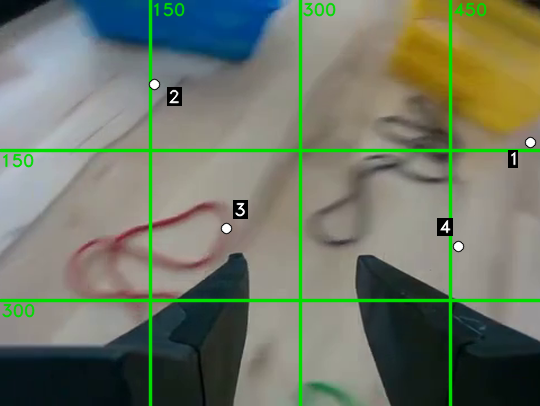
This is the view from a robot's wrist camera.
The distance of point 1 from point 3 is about 29.6 cm.
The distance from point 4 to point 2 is 24.6 cm.
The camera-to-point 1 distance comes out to 33.1 cm.
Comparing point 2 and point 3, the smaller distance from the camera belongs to point 3.
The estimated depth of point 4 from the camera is 25.2 cm.
